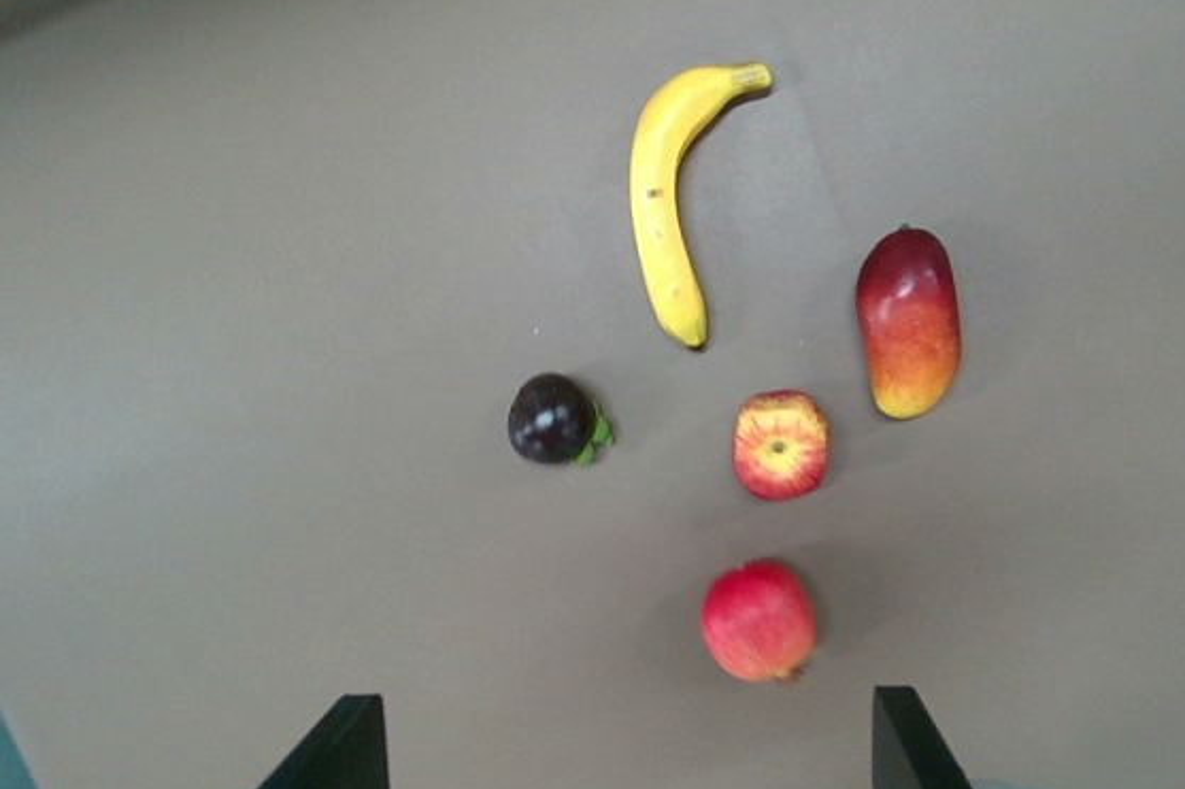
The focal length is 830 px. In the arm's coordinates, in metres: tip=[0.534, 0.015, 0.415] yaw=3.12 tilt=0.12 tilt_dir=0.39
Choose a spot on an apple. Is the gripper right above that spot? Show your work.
Apple: pixel (781, 424)
Going straight down, the gripper lands at: (737, 412)
Error right in the image ~ 0.028 m
Error up in the image ~ -0.006 m
Image right, in the arm's axes = (cos(yaw), sin(yaw)) = (cos(3.12), sin(3.12)) = (-1.000, 0.022)
Image up, in the arm's axes = (-sin(yaw), cos(yaw)) = (-0.022, -1.000)
Move = error right * image right + error up * image up = 0.028 * (-1.000, 0.022) + (-0.006) * (-0.022, -1.000) = (-0.028, 0.007) m
New position = tip + move = (0.534, 0.015) + (-0.028, 0.007) = (0.506, 0.022) m
Distance to move = sqrt((-0.028)**2 + 0.007**2) = 0.029 m
Lined up (within 0.02 m)? 0.029 >= 0.02, so no
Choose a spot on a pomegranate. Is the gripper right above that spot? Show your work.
Pomegranate: pixel (758, 630)
Going straight down, the gripper lands at: (737, 412)
Error right in the image ~ 0.012 m
Error up in the image ~ -0.142 m
Image right, in the arm's axes = (cos(yaw), sin(yaw)) = (cos(3.12), sin(3.12)) = (-1.000, 0.022)
Image up, in the arm's axes = (-sin(yaw), cos(yaw)) = (-0.022, -1.000)
Move = error right * image right + error up * image up = 0.012 * (-1.000, 0.022) + (-0.142) * (-0.022, -1.000) = (-0.009, 0.142) m
New position = tip + move = (0.534, 0.015) + (-0.009, 0.142) = (0.525, 0.157) m
Distance to move = sqrt((-0.009)**2 + 0.142**2) = 0.142 m
Lined up (within 0.02 m)? 0.142 >= 0.02, so no
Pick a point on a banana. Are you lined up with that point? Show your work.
Banana: pixel (692, 98)
Going straight down, the gripper lands at: (737, 412)
Error right in the image ~ -0.027 m
Error up in the image ~ 0.201 m
Image right, in the arm's axes = (cos(yaw), sin(yaw)) = (cos(3.12), sin(3.12)) = (-1.000, 0.022)
Image up, in the arm's axes = (-sin(yaw), cos(yaw)) = (-0.022, -1.000)
Move = error right * image right + error up * image up = -0.027 * (-1.000, 0.022) + 0.201 * (-0.022, -1.000) = (0.023, -0.202) m
New position = tip + move = (0.534, 0.015) + (0.023, -0.202) = (0.557, -0.187) m
Distance to move = sqrt(0.023**2 + (-0.202)**2) = 0.203 m
Lined up (within 0.02 m)? 0.203 >= 0.02, so no
